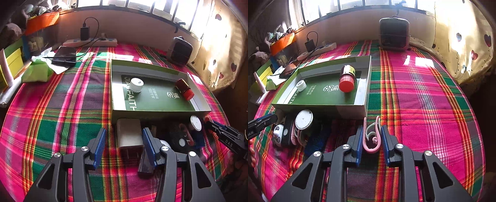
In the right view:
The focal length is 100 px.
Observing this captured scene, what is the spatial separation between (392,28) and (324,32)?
44.2 centimetres

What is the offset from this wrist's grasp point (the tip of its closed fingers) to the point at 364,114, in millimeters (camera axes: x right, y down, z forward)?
(-11, -22, 2)

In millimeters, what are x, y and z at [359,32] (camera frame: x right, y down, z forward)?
(-69, -403, 427)

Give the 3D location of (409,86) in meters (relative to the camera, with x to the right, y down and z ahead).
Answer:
(0.078, -0.036, 0.183)

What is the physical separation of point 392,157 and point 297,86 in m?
0.254

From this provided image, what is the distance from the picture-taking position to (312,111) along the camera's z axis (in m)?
0.133

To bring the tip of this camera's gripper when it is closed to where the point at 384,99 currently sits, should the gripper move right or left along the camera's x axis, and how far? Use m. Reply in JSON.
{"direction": "right", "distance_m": 0.022}

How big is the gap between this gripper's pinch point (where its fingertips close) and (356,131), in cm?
2.3

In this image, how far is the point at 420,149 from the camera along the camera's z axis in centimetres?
10.6

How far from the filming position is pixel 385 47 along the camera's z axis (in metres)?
0.320

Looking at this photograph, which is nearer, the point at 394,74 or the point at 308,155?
the point at 308,155

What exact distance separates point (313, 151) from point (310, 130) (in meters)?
0.036

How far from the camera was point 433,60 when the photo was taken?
0.272m

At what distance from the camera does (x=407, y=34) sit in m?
0.254

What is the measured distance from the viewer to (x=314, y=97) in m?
0.182

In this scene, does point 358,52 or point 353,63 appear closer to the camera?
point 353,63

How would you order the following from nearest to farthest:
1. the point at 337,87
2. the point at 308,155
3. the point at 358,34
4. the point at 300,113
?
1. the point at 308,155
2. the point at 300,113
3. the point at 337,87
4. the point at 358,34

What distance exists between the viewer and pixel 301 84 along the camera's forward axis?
0.193 metres

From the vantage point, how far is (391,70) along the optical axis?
0.730 ft

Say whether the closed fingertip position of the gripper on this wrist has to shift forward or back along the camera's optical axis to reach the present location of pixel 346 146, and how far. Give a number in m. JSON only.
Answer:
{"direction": "back", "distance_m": 0.052}

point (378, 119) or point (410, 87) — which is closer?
point (378, 119)

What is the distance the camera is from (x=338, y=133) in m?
0.132

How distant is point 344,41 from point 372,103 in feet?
1.681

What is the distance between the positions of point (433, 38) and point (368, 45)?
0.356 metres

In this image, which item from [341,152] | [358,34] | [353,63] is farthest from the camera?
[358,34]

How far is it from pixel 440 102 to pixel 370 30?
19.70 inches

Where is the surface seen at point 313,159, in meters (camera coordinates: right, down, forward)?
(-0.046, 0.045, 0.056)
